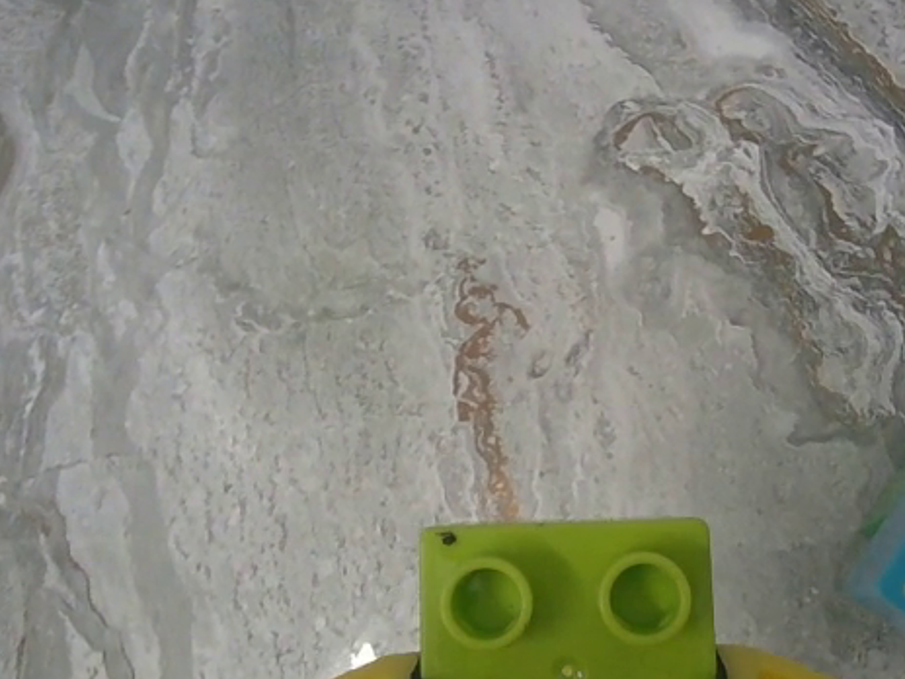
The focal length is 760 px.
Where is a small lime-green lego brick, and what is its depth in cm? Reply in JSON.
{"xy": [568, 658], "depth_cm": 8.0}
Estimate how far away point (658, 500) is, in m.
0.176
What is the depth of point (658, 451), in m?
0.178
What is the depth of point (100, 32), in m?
0.256
